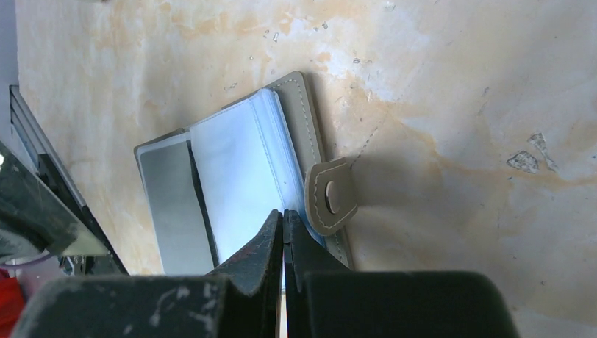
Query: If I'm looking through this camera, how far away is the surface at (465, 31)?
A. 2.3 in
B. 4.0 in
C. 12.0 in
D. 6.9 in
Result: B. 4.0 in
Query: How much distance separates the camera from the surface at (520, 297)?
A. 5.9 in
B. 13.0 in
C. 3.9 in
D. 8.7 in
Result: C. 3.9 in
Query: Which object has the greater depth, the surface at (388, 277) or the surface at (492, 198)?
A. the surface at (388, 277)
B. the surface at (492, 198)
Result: B. the surface at (492, 198)
